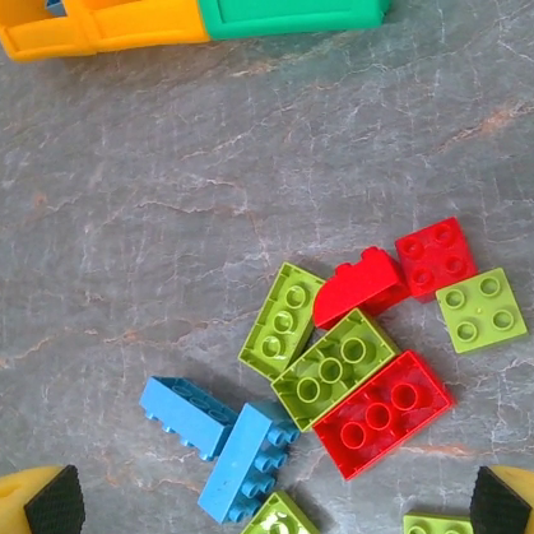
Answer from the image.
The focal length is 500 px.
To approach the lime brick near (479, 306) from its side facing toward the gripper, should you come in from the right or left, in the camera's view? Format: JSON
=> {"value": "left"}
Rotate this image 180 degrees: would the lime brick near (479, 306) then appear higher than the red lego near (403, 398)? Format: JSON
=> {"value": "no"}
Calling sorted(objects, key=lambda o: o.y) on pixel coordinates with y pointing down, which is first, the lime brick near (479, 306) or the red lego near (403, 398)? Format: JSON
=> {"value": "the lime brick"}
